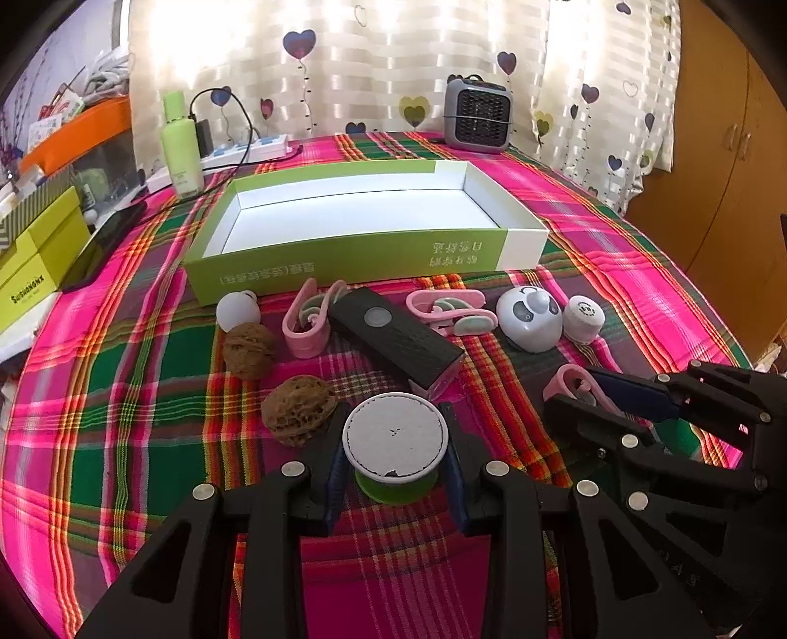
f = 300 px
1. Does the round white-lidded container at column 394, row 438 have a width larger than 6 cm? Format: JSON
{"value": false}
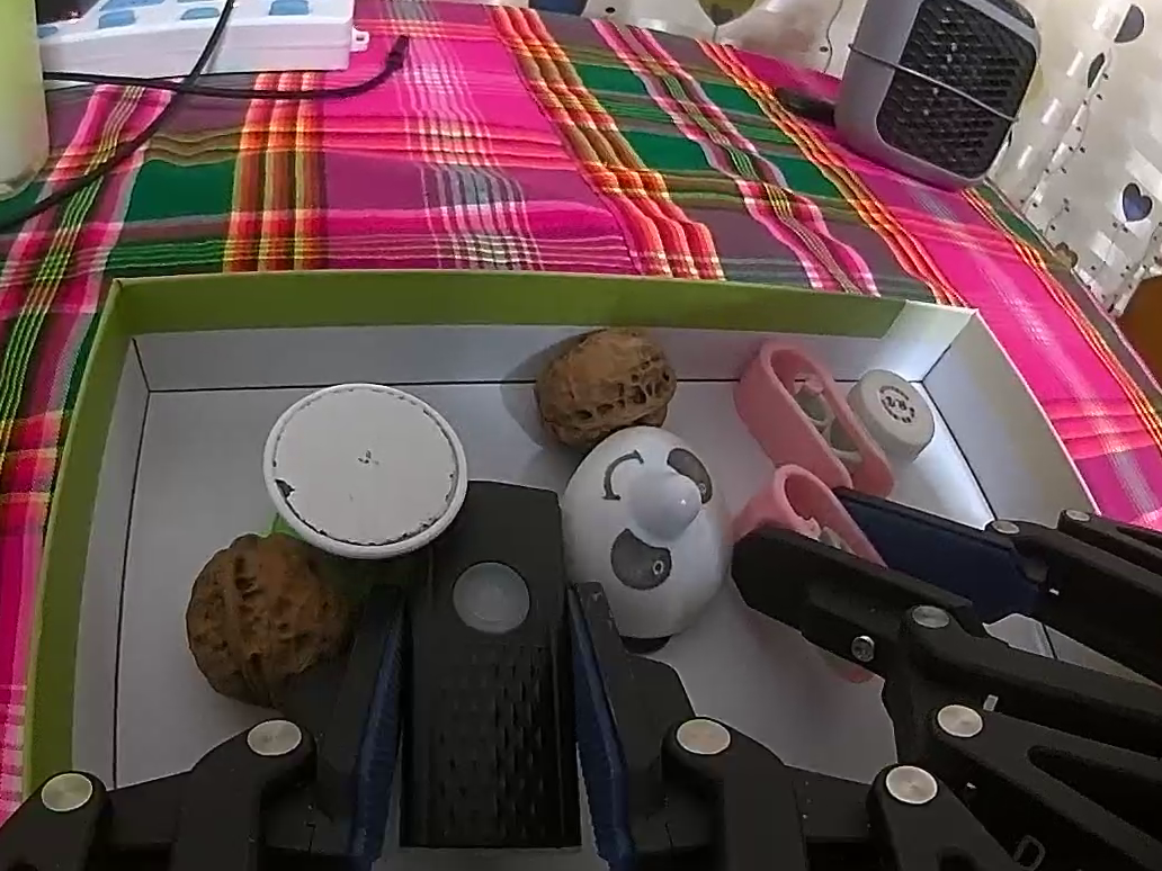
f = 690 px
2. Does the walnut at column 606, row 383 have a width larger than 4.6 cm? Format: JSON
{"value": false}
